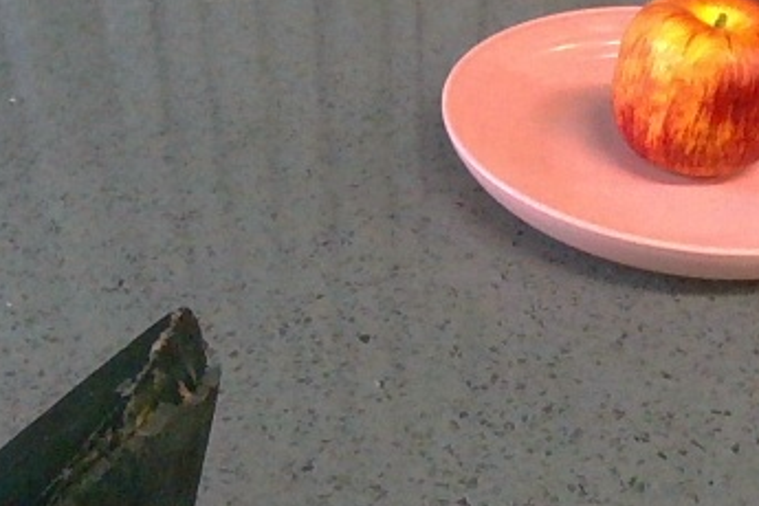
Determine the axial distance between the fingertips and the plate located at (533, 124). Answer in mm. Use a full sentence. The plate located at (533, 124) lies ahead of the gripper tips, along the gripper axis, by 243 mm.
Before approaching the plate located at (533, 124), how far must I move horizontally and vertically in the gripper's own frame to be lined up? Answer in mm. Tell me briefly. You'd move 15 mm to the right and 110 mm down.
